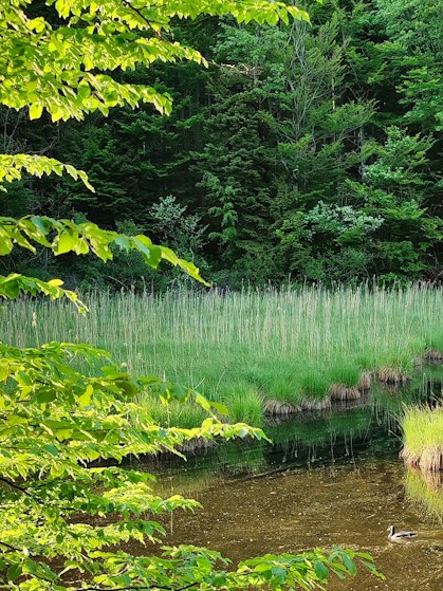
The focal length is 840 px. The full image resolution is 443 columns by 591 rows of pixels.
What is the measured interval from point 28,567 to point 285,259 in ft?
76.6

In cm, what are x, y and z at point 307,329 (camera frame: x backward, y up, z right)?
(-1440, -60, 149)

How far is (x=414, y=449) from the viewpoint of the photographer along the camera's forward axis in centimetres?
868

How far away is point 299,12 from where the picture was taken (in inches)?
123

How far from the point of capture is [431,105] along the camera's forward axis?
26.4 m

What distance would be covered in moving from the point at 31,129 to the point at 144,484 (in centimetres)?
2165

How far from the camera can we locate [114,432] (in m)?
2.56

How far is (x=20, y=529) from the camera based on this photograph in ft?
7.88

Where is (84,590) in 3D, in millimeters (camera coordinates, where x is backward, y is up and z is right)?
(-1980, -706, -328)

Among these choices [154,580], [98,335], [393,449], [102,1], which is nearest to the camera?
[154,580]

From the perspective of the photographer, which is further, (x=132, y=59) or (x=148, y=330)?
(x=148, y=330)

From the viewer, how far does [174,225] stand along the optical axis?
24.2 m

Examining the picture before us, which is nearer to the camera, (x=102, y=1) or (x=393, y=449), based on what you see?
(x=102, y=1)

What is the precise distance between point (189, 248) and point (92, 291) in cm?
657

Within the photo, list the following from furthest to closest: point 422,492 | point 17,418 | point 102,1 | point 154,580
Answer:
point 422,492 → point 102,1 → point 154,580 → point 17,418

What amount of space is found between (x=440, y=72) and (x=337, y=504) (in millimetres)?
22654

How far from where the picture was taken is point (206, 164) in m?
25.3

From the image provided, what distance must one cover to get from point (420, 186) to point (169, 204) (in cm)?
833

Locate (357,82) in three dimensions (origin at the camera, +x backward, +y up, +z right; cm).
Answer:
(-2875, 703, 463)

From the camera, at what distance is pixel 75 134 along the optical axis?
24220 mm

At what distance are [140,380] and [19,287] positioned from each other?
33cm

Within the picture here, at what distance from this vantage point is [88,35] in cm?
305

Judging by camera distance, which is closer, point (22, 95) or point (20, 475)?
point (20, 475)
